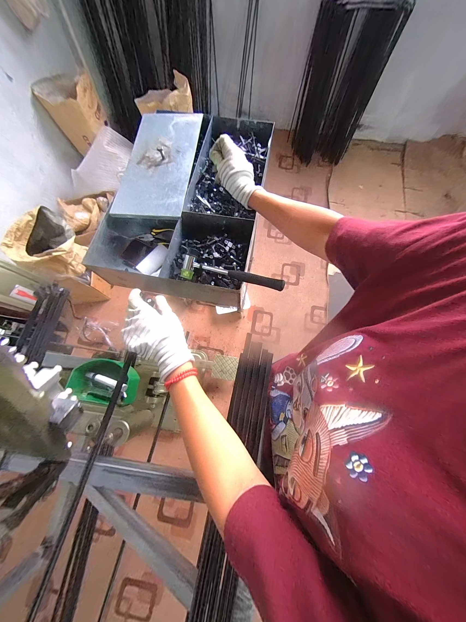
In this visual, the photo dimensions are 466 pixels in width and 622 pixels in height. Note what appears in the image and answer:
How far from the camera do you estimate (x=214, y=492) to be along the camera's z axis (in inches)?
8.84

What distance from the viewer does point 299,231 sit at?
376 millimetres

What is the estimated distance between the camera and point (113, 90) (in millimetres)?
1583

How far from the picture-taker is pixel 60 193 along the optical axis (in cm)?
142.8

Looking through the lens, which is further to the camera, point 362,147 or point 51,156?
point 362,147

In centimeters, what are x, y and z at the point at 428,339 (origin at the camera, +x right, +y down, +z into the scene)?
(15.8, 2.3, 16.0)

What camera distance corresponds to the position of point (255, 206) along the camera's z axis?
16.01 inches

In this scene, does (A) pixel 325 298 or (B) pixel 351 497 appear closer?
(B) pixel 351 497

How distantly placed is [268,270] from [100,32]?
6.805 feet

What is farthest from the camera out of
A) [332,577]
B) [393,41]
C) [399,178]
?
[399,178]

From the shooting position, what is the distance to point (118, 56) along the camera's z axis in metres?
1.50

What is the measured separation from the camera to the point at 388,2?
123.8cm

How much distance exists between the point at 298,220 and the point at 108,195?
5.432 feet

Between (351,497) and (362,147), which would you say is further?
(362,147)

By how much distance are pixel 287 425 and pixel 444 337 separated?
21.7 centimetres

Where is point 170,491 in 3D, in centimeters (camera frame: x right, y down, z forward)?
(-9.5, 27.2, 29.8)

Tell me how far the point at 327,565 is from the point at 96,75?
8.458 ft

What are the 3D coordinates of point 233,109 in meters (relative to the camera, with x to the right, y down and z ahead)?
(0.007, -2.028, 1.983)

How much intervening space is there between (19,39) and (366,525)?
231.5cm

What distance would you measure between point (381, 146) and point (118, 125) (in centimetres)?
244.8

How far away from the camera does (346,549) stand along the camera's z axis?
0.13m

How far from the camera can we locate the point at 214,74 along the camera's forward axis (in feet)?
5.58

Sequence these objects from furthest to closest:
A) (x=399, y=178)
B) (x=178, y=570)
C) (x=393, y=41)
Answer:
(x=399, y=178) → (x=393, y=41) → (x=178, y=570)
